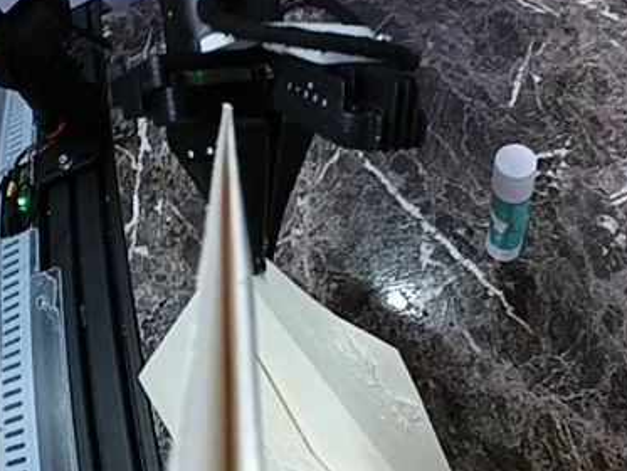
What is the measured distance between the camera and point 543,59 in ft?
1.48

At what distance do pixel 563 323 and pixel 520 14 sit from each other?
0.30 metres

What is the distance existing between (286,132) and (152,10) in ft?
1.50

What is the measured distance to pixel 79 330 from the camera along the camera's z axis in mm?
397

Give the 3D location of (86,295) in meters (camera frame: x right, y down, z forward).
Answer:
(-0.171, 0.045, 0.410)

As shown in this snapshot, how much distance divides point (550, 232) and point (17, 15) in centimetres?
44.0

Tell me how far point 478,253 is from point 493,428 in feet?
0.38

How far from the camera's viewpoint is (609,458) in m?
0.28

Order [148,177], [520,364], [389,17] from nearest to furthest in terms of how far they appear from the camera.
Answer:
1. [520,364]
2. [148,177]
3. [389,17]

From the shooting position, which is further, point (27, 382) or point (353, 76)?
point (27, 382)

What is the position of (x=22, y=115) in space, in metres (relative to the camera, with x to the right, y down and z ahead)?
(-0.309, -0.132, 0.553)

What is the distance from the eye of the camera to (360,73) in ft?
0.58

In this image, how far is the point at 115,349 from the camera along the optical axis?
14.99 inches

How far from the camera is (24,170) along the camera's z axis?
0.50 m

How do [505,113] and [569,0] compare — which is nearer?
[505,113]

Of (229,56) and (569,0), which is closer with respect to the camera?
(229,56)

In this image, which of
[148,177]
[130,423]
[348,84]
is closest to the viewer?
[348,84]

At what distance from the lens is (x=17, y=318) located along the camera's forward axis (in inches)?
16.08

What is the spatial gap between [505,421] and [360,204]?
0.589ft

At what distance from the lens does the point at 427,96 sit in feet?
1.48

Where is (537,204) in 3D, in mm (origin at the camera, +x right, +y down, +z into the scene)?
(155, -22, 380)

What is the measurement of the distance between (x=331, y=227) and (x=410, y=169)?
0.07 meters

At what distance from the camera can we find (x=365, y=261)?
383 millimetres
